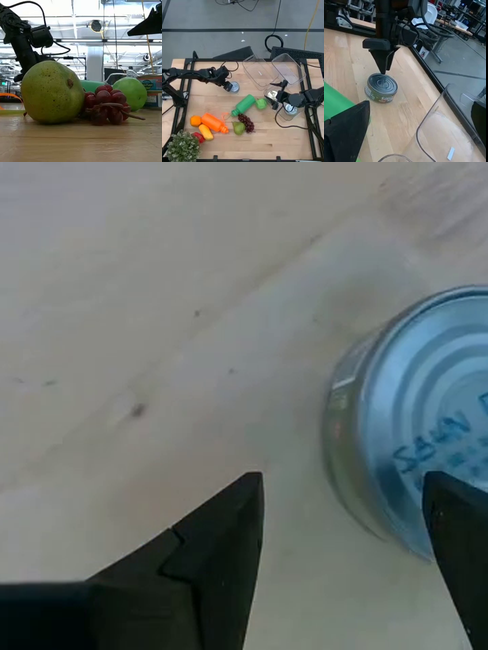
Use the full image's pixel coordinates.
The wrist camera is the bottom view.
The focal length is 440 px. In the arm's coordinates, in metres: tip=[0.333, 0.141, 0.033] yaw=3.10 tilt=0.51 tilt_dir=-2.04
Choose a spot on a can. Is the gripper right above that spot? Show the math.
Can: pixel (478, 419)
Where the gripper would land: (310, 481)
Error right in the picture ≈ 0.039 m
Error up in the picture ≈ 0.018 m
Picture right, in the arm's axes = (cos(yaw), sin(yaw)) = (cos(3.10), sin(3.10)) = (-0.999, 0.042)
Picture up, in the arm's axes = (-sin(yaw), cos(yaw)) = (-0.042, -0.999)
Move = error right × picture right + error up × picture up = 0.039 × (-0.999, 0.042) + 0.018 × (-0.042, -0.999) = (-0.040, -0.016) m
Target = tip + move = (0.333, 0.141) + (-0.040, -0.016) = (0.293, 0.125) m
Length of the move = √((-0.040)² + (-0.016)²) = 0.043 m
Lined up (within 0.02 m)? 0.043 ≥ 0.02, so no
